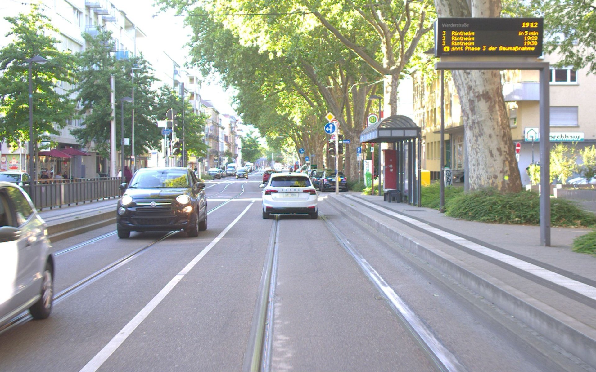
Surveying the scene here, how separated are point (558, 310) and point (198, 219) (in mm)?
15338

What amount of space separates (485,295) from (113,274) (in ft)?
20.5

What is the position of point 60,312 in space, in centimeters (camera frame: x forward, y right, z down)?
(1122, -248, 136)

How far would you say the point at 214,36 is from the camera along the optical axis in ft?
230

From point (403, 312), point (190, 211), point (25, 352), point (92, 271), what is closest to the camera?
point (25, 352)

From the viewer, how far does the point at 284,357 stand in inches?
340

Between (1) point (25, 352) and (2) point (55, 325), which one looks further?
(2) point (55, 325)

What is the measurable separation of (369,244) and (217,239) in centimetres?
350

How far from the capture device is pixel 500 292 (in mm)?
10689

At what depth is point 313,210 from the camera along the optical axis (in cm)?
3209

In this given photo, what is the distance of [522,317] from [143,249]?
11.9 metres

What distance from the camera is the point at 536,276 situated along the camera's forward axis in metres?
11.7

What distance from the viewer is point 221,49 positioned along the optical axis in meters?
70.1

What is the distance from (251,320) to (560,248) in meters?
7.02

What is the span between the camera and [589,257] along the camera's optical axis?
1467 centimetres

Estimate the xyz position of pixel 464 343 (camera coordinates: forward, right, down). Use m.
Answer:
(9.25, 1.46, 1.39)

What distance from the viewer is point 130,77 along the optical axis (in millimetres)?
76128

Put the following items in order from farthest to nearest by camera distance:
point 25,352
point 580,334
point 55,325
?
1. point 55,325
2. point 25,352
3. point 580,334

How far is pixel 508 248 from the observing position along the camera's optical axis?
16.0 meters

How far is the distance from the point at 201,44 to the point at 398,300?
67.2m

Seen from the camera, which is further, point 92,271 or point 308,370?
point 92,271

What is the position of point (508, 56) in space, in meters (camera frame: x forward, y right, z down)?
(16.33, 3.26, -1.91)
